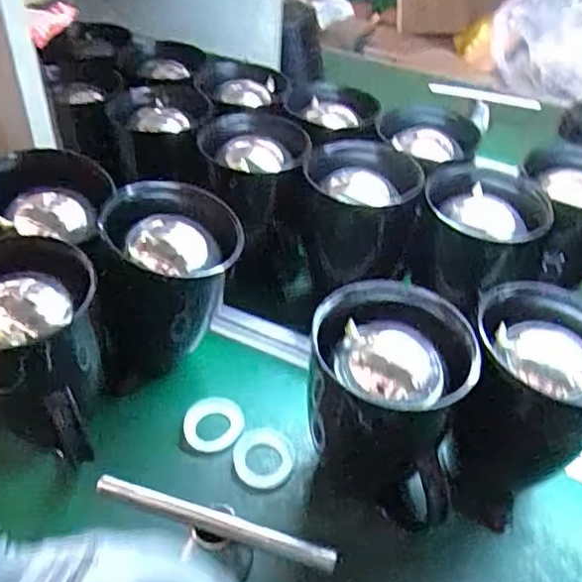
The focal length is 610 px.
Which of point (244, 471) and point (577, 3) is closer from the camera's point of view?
point (244, 471)

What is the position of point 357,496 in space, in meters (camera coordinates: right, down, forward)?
(0.062, 0.192, 0.568)

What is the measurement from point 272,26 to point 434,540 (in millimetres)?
937

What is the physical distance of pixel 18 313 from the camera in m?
0.511

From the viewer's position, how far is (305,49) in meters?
1.260

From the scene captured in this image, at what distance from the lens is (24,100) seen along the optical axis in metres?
0.639

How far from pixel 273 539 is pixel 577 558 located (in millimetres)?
281

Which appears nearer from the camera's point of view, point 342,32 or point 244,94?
point 244,94

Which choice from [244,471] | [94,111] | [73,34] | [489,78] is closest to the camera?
[244,471]

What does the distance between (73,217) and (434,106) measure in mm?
783

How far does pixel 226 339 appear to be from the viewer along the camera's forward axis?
71.3cm

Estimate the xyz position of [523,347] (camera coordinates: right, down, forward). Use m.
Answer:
(0.199, 0.048, 0.518)

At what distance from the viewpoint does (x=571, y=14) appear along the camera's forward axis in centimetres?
182.3

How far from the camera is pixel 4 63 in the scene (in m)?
0.622

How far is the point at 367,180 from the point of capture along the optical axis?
68.7cm

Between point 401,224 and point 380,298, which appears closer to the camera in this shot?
point 380,298

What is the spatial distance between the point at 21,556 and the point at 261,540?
7.19 inches

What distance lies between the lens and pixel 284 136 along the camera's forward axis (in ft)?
2.491

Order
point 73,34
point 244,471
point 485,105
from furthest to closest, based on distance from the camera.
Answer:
point 485,105 > point 73,34 > point 244,471

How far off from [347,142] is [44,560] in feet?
1.744

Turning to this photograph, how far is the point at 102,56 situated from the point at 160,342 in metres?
0.504

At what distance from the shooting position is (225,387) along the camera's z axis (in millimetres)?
688

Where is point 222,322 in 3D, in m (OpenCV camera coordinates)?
(-0.082, 0.038, 0.728)
